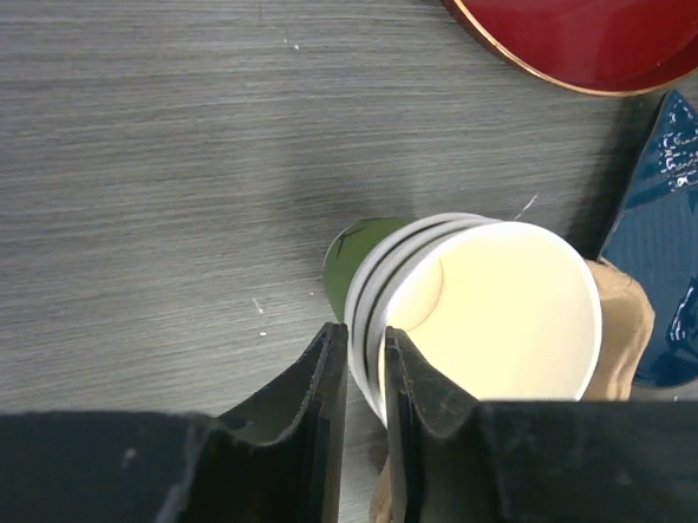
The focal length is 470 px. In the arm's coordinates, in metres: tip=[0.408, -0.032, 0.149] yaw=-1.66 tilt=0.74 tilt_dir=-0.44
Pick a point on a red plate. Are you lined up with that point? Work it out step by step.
Red plate: at (611, 43)
Going straight down, the gripper lands at: (361, 330)
Gap right in the picture ≈ 0.206 m
Gap up in the picture ≈ 0.140 m
Picture right, in the arm's axes = (cos(yaw), sin(yaw)) = (cos(-1.66), sin(-1.66)) = (-0.089, -0.996)
Picture up, in the arm's axes = (-sin(yaw), cos(yaw)) = (0.996, -0.089)
Move = gap right × picture right + gap up × picture up = 0.206 × (-0.089, -0.996) + 0.140 × (0.996, -0.089) = (0.121, -0.218) m
Goal = tip + move = (0.408, -0.032) + (0.121, -0.218) = (0.529, -0.250) m
Distance to move = √(0.121² + (-0.218)²) = 0.249 m
Lined up (within 0.02 m)? 0.249 ≥ 0.02, so no
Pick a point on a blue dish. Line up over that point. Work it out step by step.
Blue dish: at (678, 237)
Going straight down, the gripper lands at: (361, 330)
Gap right in the picture ≈ 0.274 m
Gap up in the picture ≈ 0.010 m
Picture right, in the arm's axes = (cos(yaw), sin(yaw)) = (cos(-1.66), sin(-1.66)) = (-0.089, -0.996)
Picture up, in the arm's axes = (-sin(yaw), cos(yaw)) = (0.996, -0.089)
Move = gap right × picture right + gap up × picture up = 0.274 × (-0.089, -0.996) + 0.010 × (0.996, -0.089) = (-0.014, -0.274) m
Goal = tip + move = (0.408, -0.032) + (-0.014, -0.274) = (0.394, -0.306) m
Distance to move = √((-0.014)² + (-0.274)²) = 0.274 m
Lined up before the move (within 0.02 m)? 0.274 ≥ 0.02, so no
